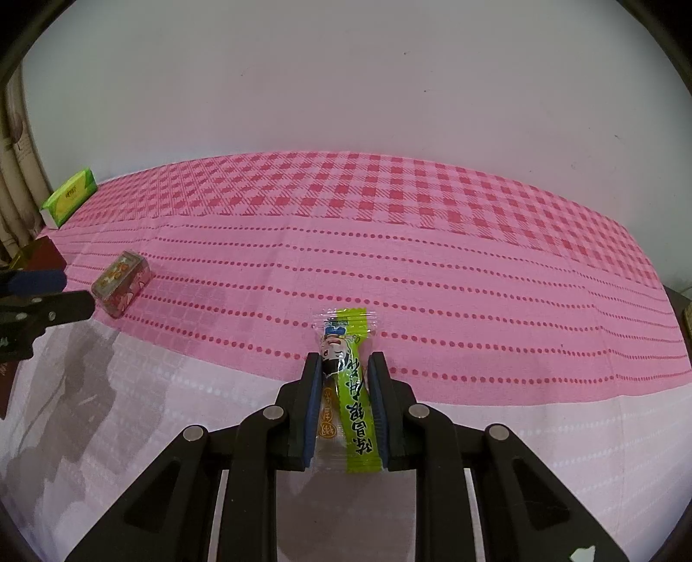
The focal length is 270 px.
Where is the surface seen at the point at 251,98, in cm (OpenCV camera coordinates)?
(-11.9, -24.8, 25.7)

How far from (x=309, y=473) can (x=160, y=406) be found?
8.8cm

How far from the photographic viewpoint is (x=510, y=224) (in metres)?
0.20

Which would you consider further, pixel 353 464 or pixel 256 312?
pixel 256 312

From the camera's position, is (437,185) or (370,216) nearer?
(370,216)

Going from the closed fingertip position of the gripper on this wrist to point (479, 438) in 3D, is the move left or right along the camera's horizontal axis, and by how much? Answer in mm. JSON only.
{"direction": "right", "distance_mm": 42}

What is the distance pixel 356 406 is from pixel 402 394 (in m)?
0.02

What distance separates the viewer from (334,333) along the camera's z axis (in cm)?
12.1

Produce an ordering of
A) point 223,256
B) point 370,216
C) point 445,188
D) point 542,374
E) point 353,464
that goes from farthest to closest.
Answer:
point 445,188
point 370,216
point 223,256
point 542,374
point 353,464

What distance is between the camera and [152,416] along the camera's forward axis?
0.11 m

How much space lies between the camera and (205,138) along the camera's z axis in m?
0.30

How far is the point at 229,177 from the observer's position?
0.886ft

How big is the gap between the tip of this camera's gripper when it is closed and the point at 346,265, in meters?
0.07

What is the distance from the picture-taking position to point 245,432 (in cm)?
6.7

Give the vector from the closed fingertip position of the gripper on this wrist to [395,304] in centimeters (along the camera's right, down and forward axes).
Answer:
(2.8, -3.0, 2.2)

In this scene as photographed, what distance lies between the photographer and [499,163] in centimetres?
25.7

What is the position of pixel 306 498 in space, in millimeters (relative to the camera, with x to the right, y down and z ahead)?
(-16, 87, 88)

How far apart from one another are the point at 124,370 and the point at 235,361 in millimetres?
84

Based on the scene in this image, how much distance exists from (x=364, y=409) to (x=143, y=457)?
122mm

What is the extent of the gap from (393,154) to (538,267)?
0.21 m

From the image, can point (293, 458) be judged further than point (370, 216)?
No

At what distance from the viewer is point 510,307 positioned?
14.8 centimetres

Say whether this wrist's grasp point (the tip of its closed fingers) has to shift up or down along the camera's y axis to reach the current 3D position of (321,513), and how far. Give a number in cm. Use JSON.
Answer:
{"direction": "down", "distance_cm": 5.6}

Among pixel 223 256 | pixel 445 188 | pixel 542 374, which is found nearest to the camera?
pixel 542 374

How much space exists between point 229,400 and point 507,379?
145 mm

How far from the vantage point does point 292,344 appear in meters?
0.14

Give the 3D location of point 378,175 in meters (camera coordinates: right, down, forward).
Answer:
(0.035, -0.121, 0.254)
